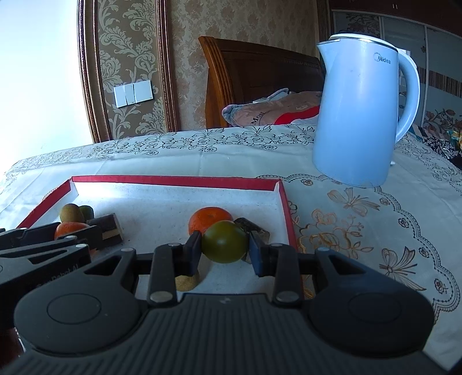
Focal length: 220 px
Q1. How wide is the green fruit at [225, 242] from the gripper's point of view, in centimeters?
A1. 2.9 cm

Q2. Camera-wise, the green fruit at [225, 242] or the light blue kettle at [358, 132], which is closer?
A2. the green fruit

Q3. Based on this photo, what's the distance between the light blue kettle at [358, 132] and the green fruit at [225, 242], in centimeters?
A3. 26.3 cm

